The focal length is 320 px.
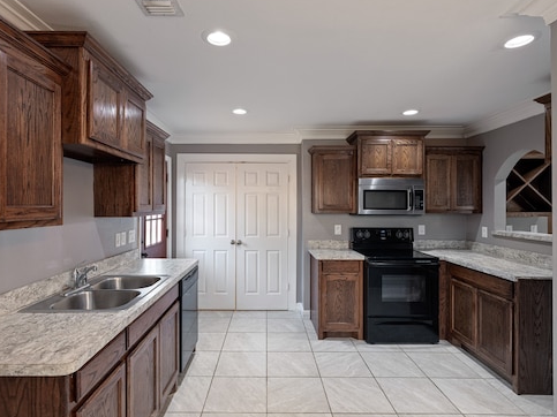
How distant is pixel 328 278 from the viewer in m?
3.52

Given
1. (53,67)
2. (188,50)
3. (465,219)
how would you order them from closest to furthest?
(53,67) → (188,50) → (465,219)

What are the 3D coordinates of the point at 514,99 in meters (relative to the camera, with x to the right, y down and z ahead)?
(2.16, -1.00, 3.06)

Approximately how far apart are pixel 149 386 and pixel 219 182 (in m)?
2.92

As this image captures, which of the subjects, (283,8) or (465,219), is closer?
(283,8)

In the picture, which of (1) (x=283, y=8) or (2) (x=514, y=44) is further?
(2) (x=514, y=44)

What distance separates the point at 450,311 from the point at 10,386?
3667 mm

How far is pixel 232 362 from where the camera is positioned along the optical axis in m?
2.94

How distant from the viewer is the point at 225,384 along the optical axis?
2571 mm

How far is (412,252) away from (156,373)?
303 centimetres

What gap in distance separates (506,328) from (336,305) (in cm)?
148

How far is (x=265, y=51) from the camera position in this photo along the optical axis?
6.73 feet

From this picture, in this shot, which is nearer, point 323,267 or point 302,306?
point 323,267

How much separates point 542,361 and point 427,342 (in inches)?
40.8

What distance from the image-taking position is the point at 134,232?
315 centimetres

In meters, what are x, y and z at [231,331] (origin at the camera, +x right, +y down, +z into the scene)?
(-0.55, 1.41, 3.71)

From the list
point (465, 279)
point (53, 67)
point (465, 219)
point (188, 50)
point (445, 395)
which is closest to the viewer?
point (53, 67)

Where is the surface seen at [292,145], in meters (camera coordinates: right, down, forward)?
(0.18, -0.86, 4.48)

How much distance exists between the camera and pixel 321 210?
3970 mm

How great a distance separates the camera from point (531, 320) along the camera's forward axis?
2.55 m

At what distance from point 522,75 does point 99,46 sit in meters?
2.93

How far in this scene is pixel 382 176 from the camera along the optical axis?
3801mm

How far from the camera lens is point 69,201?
2188 millimetres
